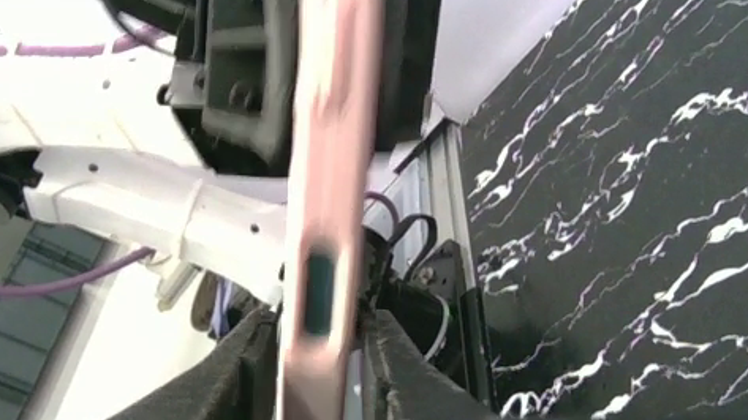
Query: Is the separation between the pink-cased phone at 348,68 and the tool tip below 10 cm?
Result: Yep
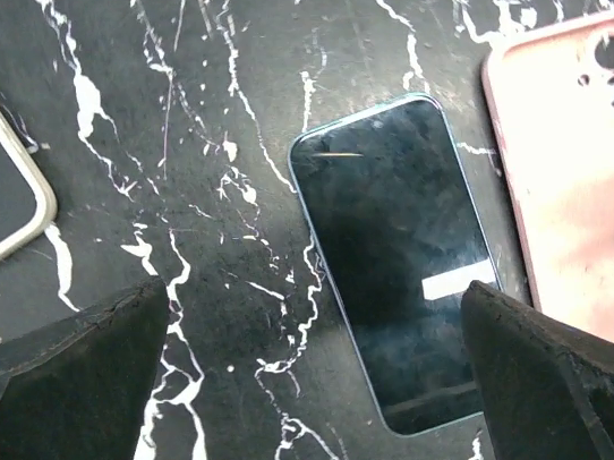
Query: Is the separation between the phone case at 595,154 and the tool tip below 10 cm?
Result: Nope
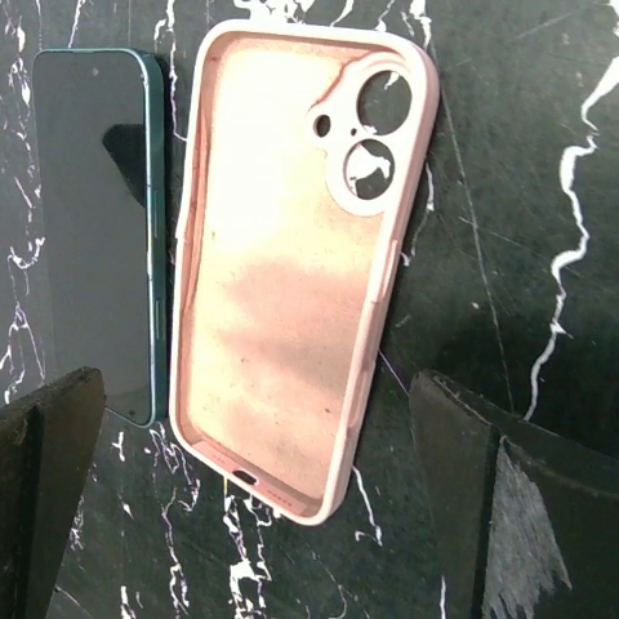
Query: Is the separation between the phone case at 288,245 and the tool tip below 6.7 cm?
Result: Yep
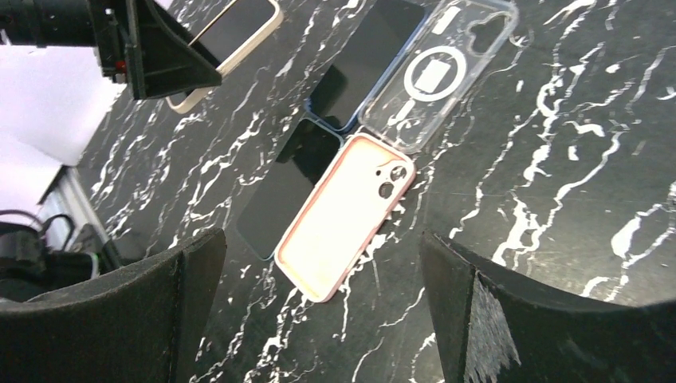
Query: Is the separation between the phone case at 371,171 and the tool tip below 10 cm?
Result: Nope
